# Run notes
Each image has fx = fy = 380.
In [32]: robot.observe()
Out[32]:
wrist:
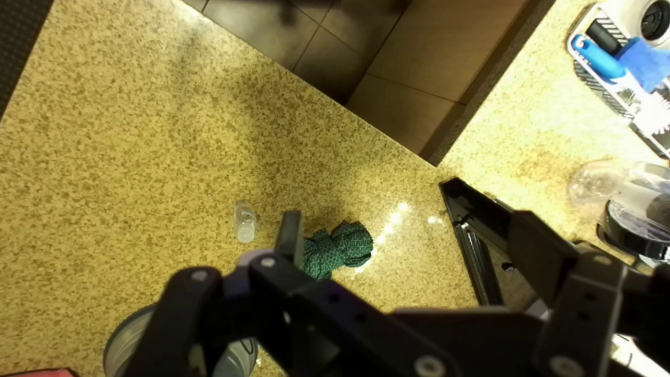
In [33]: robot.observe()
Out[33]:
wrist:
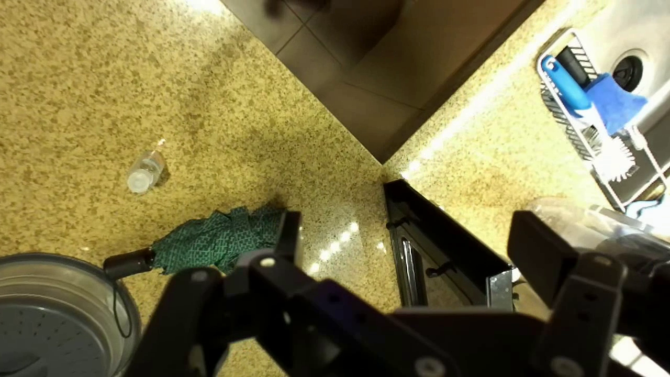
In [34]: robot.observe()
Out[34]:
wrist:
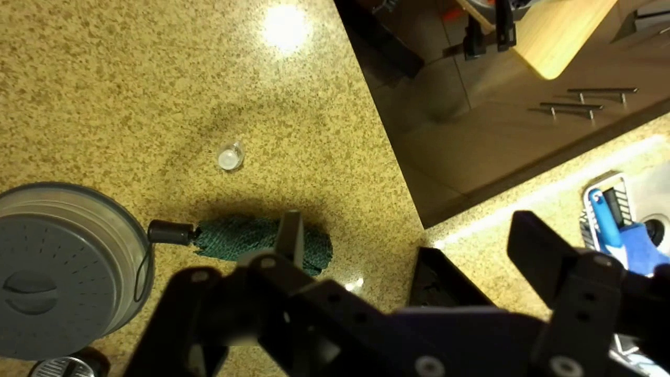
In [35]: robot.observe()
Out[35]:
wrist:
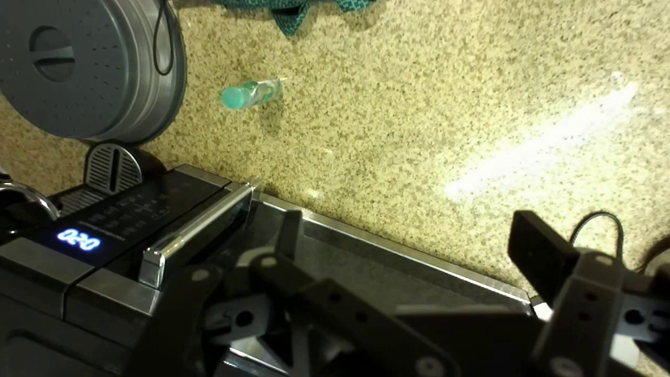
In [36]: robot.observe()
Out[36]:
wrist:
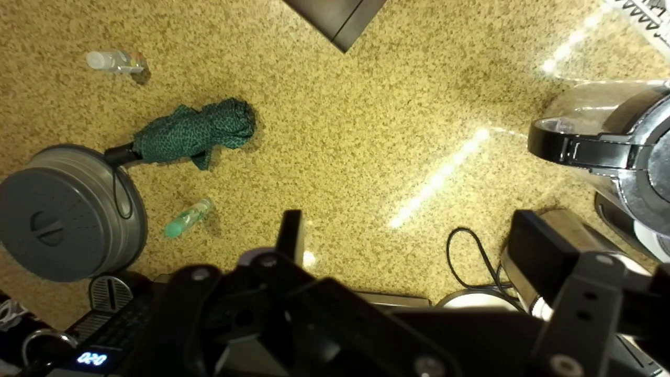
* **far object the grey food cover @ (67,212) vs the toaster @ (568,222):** The grey food cover
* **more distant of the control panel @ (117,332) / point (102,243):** Point (102,243)
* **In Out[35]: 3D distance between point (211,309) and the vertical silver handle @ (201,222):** 28.9cm
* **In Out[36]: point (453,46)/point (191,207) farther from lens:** Point (191,207)
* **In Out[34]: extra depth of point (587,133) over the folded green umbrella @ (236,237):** 21.3cm
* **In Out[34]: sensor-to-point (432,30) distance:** 144.5cm
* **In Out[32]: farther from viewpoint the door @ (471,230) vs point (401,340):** The door @ (471,230)
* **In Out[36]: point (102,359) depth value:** 52.3cm
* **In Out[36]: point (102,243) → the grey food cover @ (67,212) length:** 7.6cm
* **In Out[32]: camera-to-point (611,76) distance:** 68.6cm
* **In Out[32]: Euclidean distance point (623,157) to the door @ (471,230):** 41.8cm
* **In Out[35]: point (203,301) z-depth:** 9.6cm
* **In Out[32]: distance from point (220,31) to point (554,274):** 52.7cm
